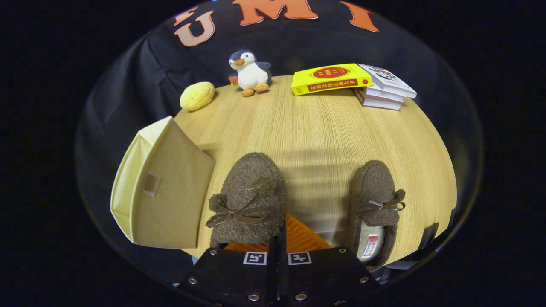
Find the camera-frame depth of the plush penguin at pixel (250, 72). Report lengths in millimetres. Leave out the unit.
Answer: 407
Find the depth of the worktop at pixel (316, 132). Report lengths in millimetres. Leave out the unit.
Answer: 322
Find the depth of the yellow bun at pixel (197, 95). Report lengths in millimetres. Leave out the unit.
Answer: 444
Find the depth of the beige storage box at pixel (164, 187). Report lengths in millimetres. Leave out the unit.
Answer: 165
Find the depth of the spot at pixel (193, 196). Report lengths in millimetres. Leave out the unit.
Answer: 236
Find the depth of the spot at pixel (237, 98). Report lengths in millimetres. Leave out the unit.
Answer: 483
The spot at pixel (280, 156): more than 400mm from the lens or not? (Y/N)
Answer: N
